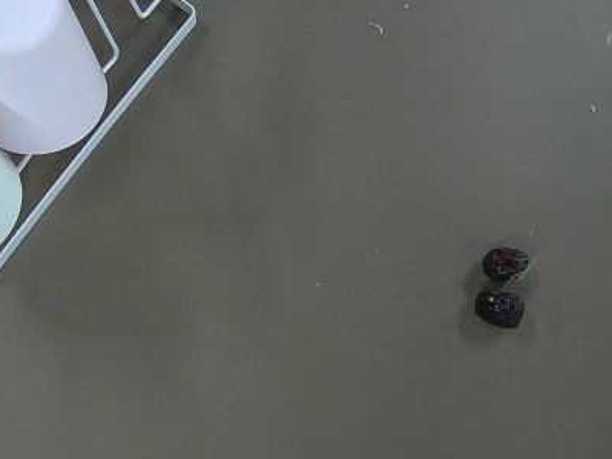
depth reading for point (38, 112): 36 cm
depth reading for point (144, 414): 45 cm
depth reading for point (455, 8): 52 cm
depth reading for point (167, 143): 49 cm
